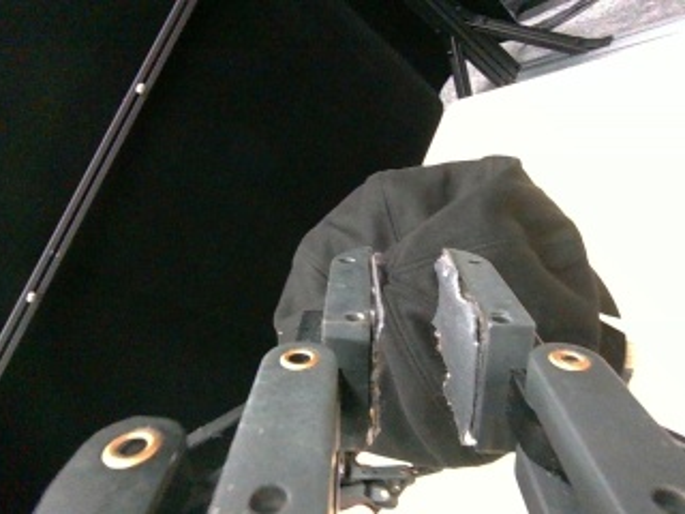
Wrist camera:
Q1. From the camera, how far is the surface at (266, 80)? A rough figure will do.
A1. 1.3 m.

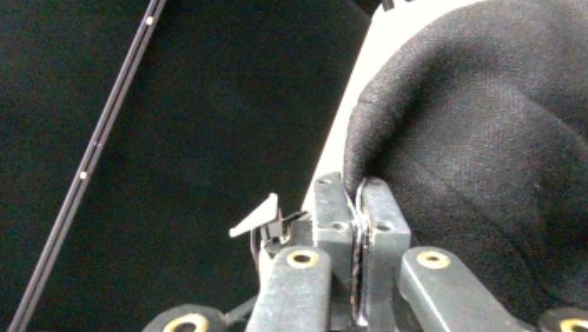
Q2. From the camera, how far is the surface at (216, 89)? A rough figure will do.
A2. 1.4 m.

